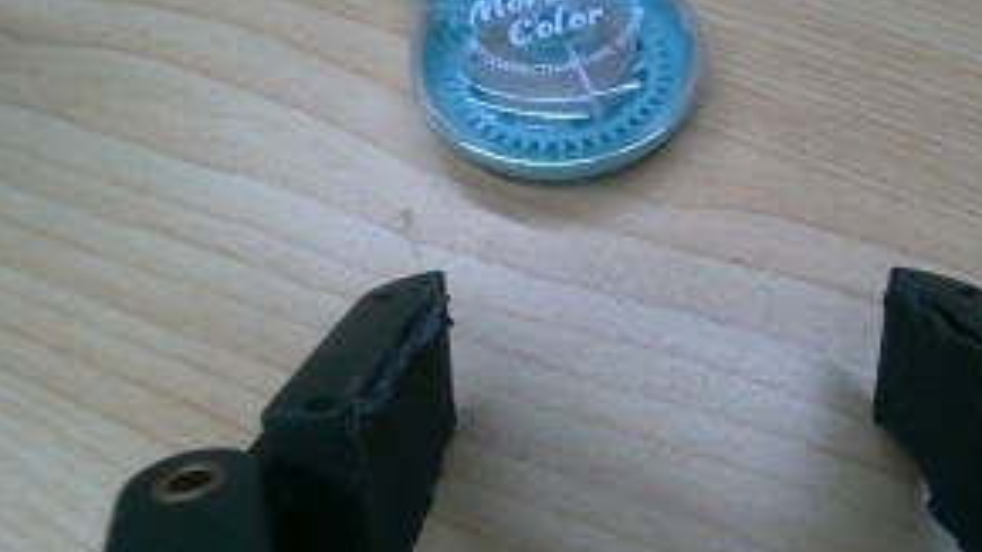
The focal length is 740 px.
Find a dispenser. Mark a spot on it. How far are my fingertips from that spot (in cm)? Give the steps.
Where the fingertips would meet: pixel (659, 310), depth ≈ 11.2 cm
Dispenser: pixel (560, 49), depth ≈ 12.5 cm
Forward = object depth - fingertip depth = 12.5 - 11.2 = 1.3 cm
Right of the fingertips ≈ -1.6 cm
Down from the fingertips ≈ -4.3 cm
Straight-line distance = √(forward² + right² + down²) = √(1.3² + (-1.6)² + (-4.3)²) = 4.8 cm
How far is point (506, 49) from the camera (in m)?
0.13
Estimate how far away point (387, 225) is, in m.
0.12
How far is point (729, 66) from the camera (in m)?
0.14
